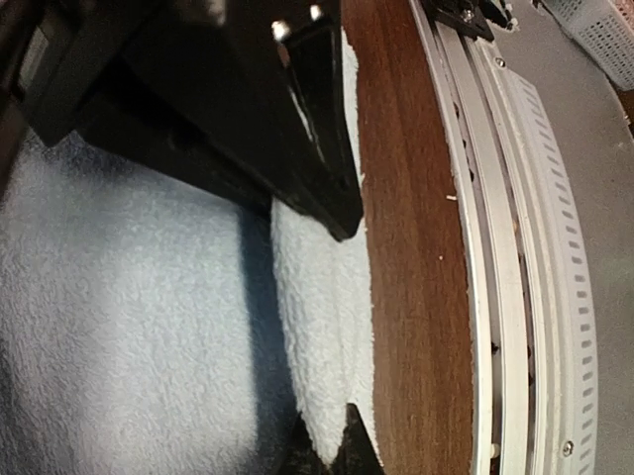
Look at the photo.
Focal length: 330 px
Q: I want to know how far the surface at 479,213 is from the camera. Answer in meters.
A: Approx. 0.159 m.
Q: Depth check: which is nearer the camera, the surface at 557,215 or the surface at 510,411?
A: The surface at 510,411.
Q: Find the depth of the surface at 206,175. Answer in meters.
A: Approx. 0.076 m.
Q: distance camera the surface at 536,267
Answer in meters.
A: Approx. 0.165 m.
Q: depth from camera for the surface at 334,324
Answer in meters.
A: Approx. 0.086 m.
Q: Can you tell how far the surface at 127,375 is from the camera in meters?
A: Approx. 0.085 m.
